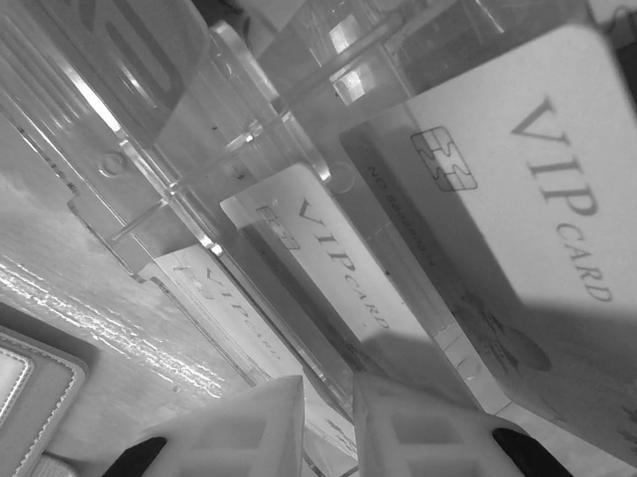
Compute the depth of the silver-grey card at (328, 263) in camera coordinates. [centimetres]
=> 7.7
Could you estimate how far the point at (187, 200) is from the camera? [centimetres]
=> 12.4
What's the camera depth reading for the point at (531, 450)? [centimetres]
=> 5.7
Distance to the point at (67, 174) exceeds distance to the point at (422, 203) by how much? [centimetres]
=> 4.3
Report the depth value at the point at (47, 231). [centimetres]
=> 12.0
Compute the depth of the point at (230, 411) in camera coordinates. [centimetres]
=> 7.2
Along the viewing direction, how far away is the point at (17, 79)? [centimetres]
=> 11.0
